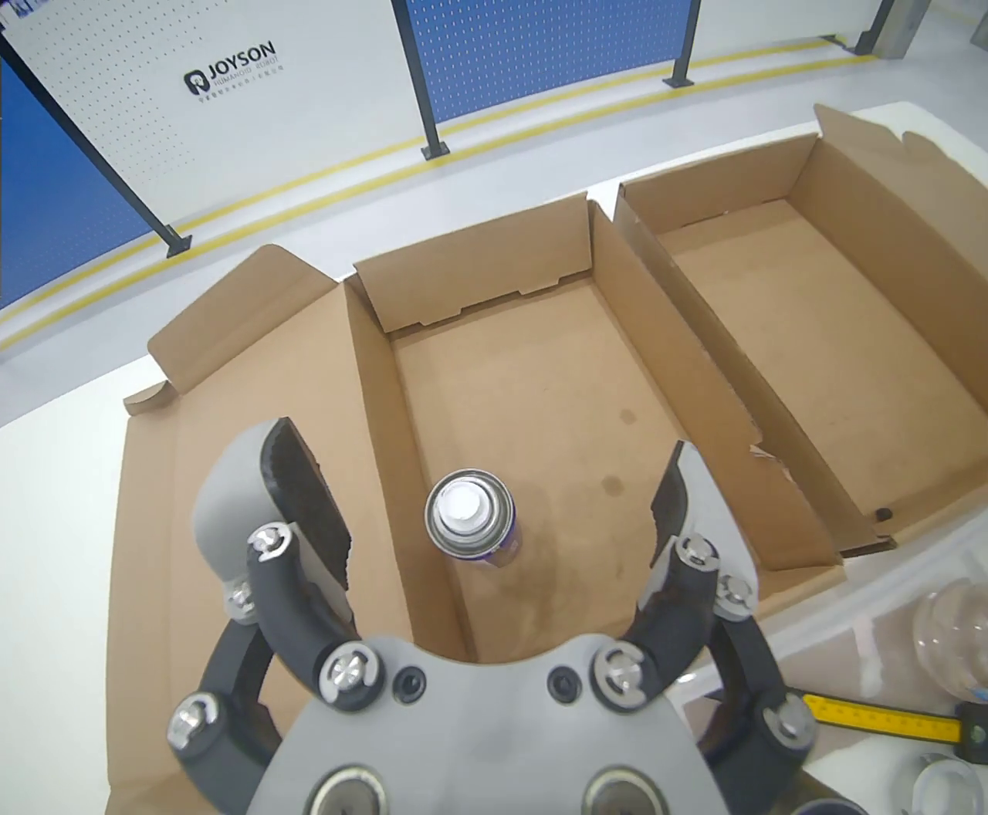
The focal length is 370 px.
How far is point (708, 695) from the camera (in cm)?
20.4
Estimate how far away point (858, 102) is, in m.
1.67
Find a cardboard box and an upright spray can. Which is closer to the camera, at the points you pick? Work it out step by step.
Cardboard box: pixel (477, 310), depth ~ 34.6 cm
Upright spray can: pixel (471, 522), depth ~ 16.2 cm
Comparison: 16.2 < 34.6
Answer: upright spray can
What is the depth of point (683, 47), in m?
1.77
